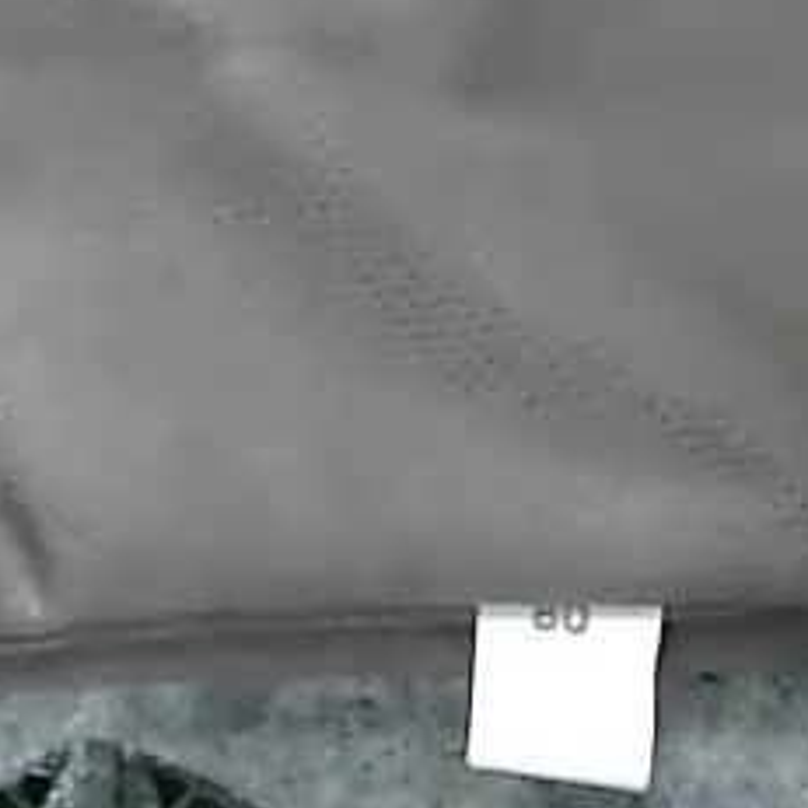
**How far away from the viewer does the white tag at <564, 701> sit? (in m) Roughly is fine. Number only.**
0.13

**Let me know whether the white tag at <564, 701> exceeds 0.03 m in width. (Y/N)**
N

